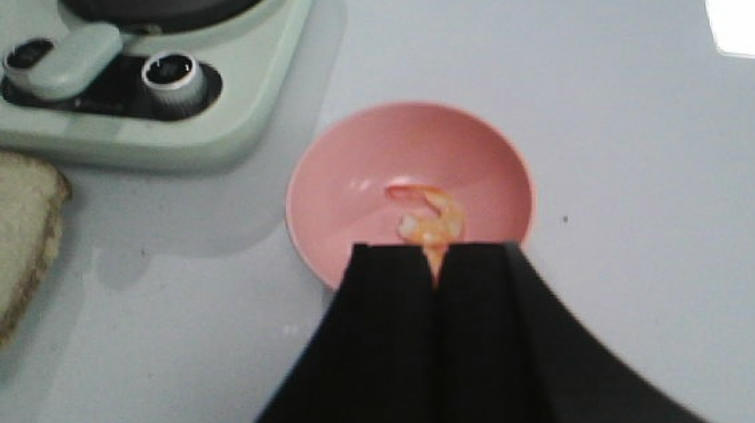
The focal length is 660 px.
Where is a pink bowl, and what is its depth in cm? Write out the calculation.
Pixel: (402, 143)
Endpoints: (287, 214), (520, 156)
Apparent size = √((520 - 287)² + (214 - 156)²) = 240 px
True size ≈ 13.4 cm
Distance from the camera = focal length × true size / apparent size = 660 × 13.4 / 240 = 36.9 cm
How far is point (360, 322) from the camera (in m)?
0.089
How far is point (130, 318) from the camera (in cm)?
37.5
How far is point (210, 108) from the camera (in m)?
0.393
